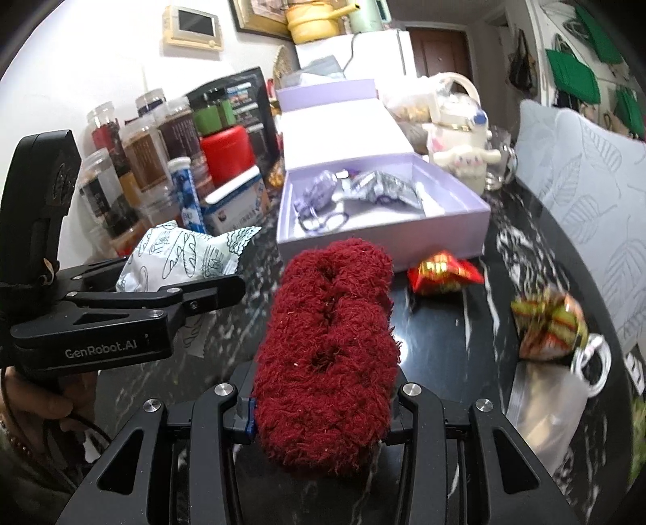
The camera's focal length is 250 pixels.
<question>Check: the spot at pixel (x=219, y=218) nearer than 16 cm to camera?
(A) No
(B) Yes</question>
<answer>(A) No</answer>
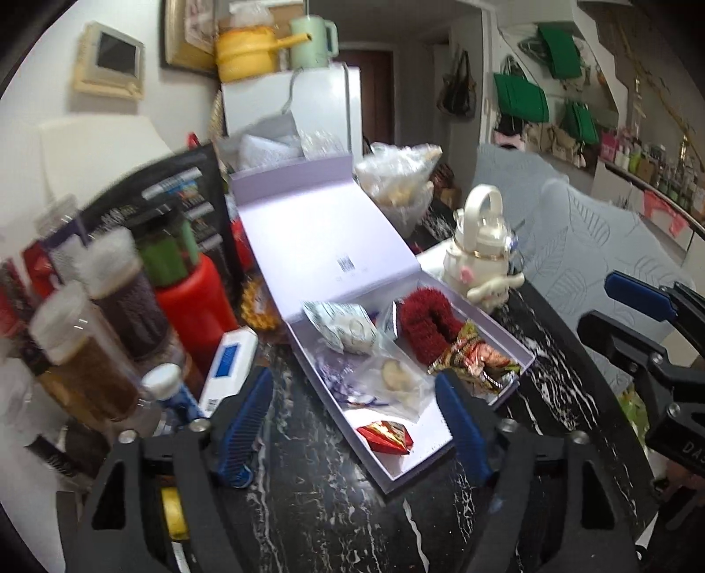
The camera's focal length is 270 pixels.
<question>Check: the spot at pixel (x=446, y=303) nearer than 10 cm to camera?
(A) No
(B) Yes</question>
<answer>(A) No</answer>
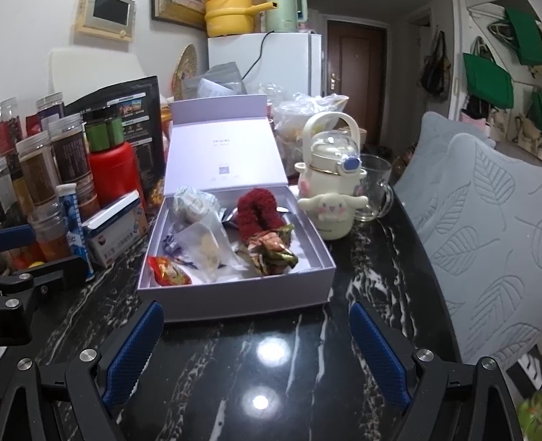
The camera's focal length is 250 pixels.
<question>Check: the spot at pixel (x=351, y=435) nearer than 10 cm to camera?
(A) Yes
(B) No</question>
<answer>(B) No</answer>
